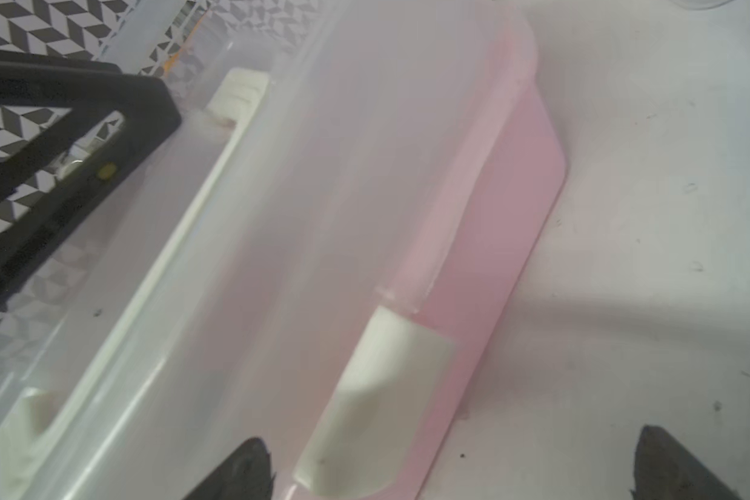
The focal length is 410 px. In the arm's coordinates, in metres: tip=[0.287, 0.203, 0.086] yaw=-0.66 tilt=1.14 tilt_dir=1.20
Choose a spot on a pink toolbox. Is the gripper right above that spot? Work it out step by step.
Pink toolbox: at (209, 420)
Spot straight below the gripper: (537, 476)
Error right in the image ≈ -0.046 m
Error up in the image ≈ 0.006 m
Image right, in the arm's axes = (cos(yaw), sin(yaw)) = (cos(-0.66), sin(-0.66)) = (0.790, -0.613)
Image up, in the arm's axes = (-sin(yaw), cos(yaw)) = (0.613, 0.790)
Move = error right · image right + error up · image up = -0.046 · (0.790, -0.613) + 0.006 · (0.613, 0.790) = (-0.033, 0.033) m
New position = tip + move = (0.287, 0.203) + (-0.033, 0.033) = (0.254, 0.236) m
Distance to move = √((-0.033)² + 0.033²) = 0.047 m
Lined up (within 0.02 m)? 0.047 ≥ 0.02, so no
